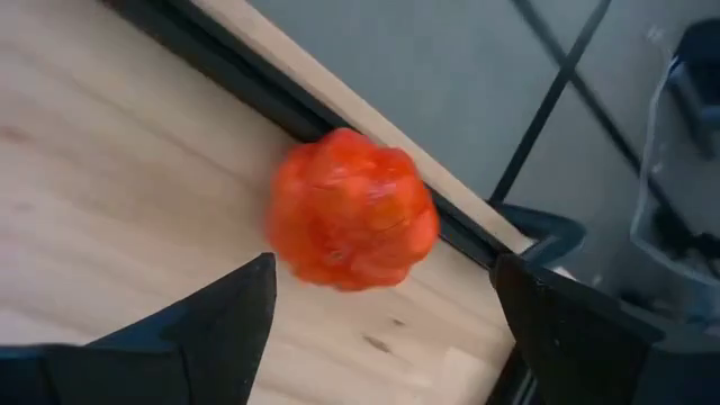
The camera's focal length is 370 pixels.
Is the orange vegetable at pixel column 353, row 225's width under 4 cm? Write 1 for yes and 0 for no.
0
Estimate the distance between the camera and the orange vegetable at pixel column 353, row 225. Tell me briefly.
15 cm from the camera.
